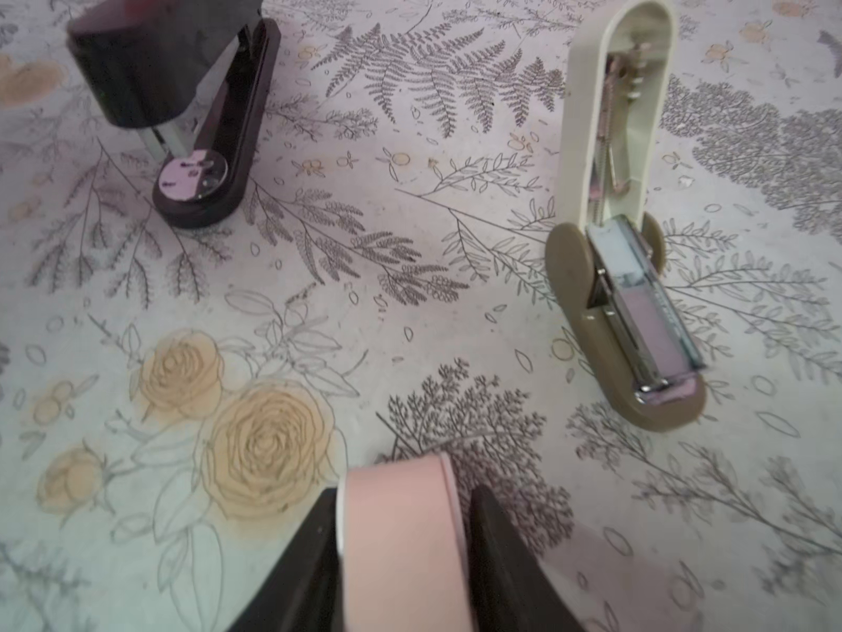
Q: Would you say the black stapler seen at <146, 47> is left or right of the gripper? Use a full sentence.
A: The black stapler seen at <146, 47> lies to the gripper's left.
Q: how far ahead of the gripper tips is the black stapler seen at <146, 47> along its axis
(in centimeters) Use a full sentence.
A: Along the gripper's pointing direction, the black stapler seen at <146, 47> lies ahead of the fingertips by 7.1 cm.
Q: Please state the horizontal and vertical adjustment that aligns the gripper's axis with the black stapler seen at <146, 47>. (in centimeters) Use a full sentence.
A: The in-plane displacement from the gripper axis to the black stapler seen at <146, 47> amounts to 7.8 cm left and 10.5 cm up.
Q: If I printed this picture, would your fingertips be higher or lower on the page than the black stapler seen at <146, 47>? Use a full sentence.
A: The fingertips are lower in the picture.
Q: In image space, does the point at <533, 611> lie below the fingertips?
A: Yes.
